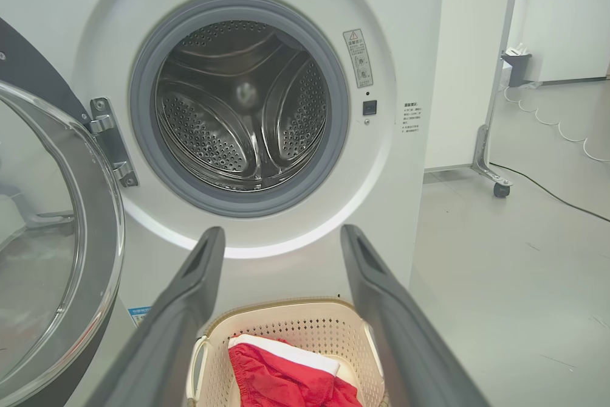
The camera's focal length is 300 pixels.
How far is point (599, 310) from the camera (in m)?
0.590
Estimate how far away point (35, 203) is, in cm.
29.1
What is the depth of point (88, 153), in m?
0.293
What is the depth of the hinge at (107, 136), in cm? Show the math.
Physical size ≈ 13.4 cm
Edges: (94, 99), (126, 187)
Apparent size = sqrt((126 - 94)^2 + (187 - 99)^2) = 94 px
Distance = focal length * physical size / apparent size = 300 * 13.4 / 94 = 42.8 cm
